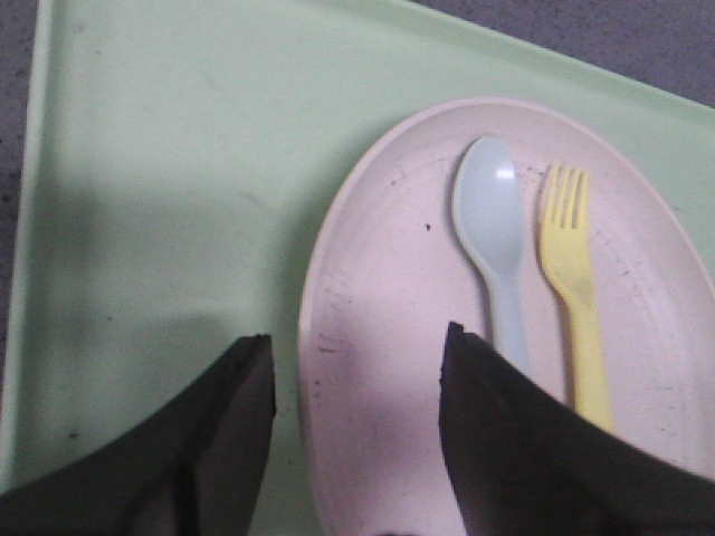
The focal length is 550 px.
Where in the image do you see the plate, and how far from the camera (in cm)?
(403, 369), 17.5 cm

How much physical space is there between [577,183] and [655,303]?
64mm

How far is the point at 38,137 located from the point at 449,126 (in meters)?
0.127

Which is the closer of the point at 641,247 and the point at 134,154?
the point at 134,154

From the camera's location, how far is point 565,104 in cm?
26.7

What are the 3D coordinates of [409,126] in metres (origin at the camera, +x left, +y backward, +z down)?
(-0.016, -0.177, -0.038)

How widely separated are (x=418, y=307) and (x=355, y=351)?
0.029 m

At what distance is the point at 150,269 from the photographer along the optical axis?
0.148 m

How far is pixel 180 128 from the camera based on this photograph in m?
0.164

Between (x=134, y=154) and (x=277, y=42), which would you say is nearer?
(x=134, y=154)

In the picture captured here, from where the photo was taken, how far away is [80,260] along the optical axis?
13.9 cm

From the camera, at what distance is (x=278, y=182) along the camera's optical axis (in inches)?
6.90

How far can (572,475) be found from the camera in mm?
68

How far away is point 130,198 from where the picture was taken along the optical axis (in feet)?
0.496

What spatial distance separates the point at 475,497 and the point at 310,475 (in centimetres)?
4.5

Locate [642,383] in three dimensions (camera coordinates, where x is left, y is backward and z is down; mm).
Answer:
(-118, -228, 58)

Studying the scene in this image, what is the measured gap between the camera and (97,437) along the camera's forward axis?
0.131 metres

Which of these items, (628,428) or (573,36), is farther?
(573,36)

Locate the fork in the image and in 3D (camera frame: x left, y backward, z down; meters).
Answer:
[574,289], at (-0.086, -0.218, 0.018)
